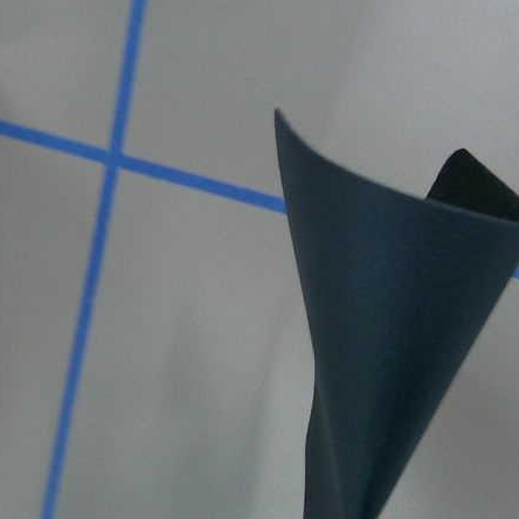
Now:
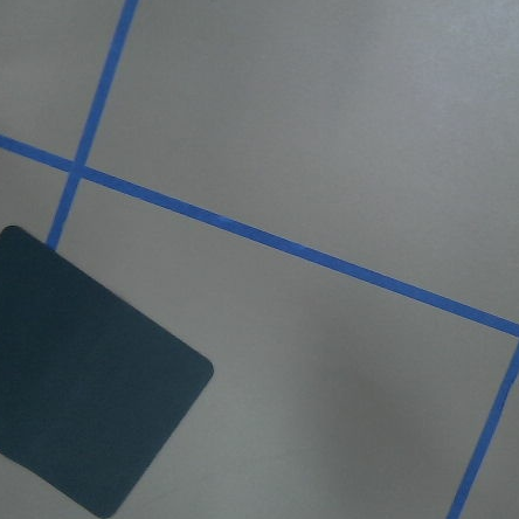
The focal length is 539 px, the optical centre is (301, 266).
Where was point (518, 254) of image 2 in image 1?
out of view
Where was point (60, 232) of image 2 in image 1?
[104, 231]
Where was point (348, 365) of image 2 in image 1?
hidden
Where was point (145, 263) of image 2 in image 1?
[202, 261]
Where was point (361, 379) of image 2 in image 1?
[463, 376]
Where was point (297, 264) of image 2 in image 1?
hidden
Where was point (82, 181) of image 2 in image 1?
[121, 172]
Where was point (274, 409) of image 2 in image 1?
hidden
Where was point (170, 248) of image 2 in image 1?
[228, 241]
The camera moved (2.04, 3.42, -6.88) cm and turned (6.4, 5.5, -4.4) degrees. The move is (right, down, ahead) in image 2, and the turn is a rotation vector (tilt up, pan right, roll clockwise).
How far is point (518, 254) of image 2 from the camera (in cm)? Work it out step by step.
Match in image 1: out of view, so can't triangulate
Depth by eye ≈ 44.1 cm
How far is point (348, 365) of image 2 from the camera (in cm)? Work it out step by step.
Match in image 1: hidden, so can't triangulate
Depth by eye ≈ 44.8 cm
